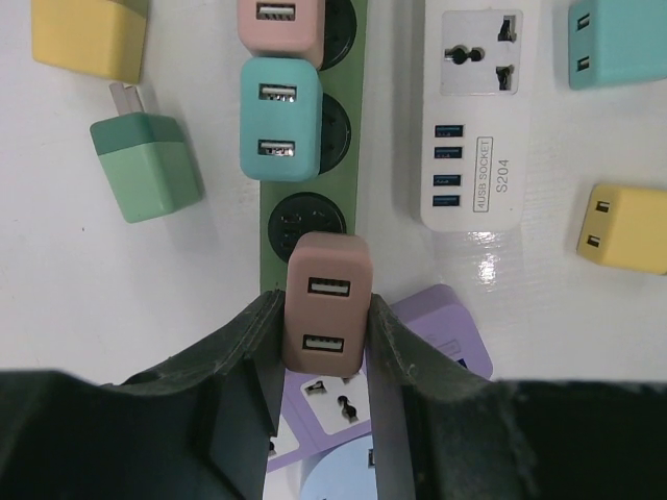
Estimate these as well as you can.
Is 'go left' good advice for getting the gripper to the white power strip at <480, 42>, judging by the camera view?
no
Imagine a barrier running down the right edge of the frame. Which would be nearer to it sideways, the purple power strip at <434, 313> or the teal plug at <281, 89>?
the purple power strip
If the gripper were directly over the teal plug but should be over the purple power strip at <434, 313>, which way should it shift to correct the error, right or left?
right
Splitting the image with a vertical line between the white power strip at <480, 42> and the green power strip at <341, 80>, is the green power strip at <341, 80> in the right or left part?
left
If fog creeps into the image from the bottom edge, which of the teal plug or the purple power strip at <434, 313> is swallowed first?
the purple power strip
